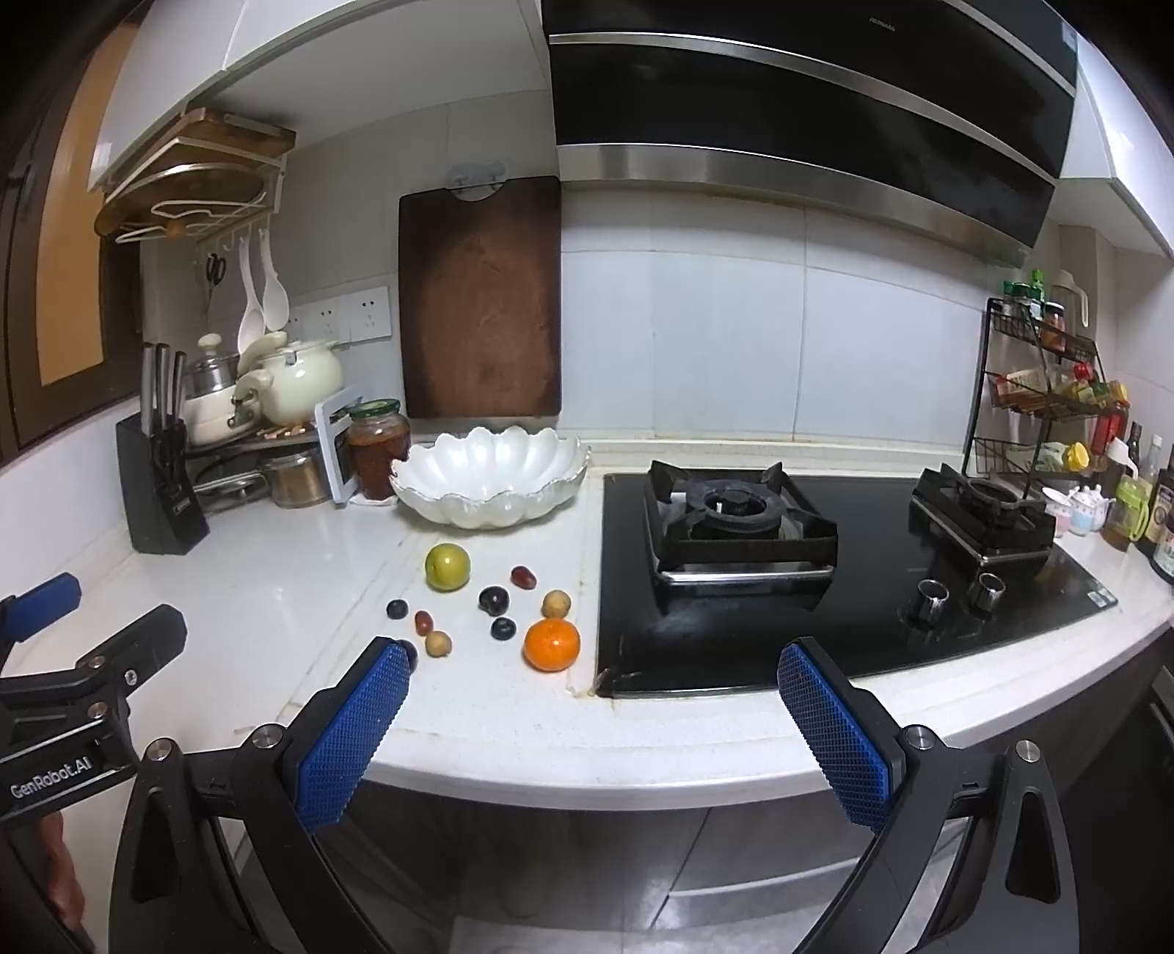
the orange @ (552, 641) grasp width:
5 cm
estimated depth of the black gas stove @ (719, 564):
45 cm
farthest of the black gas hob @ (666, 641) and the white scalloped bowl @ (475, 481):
the white scalloped bowl
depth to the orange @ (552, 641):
34 cm
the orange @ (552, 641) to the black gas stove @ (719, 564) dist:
20 cm
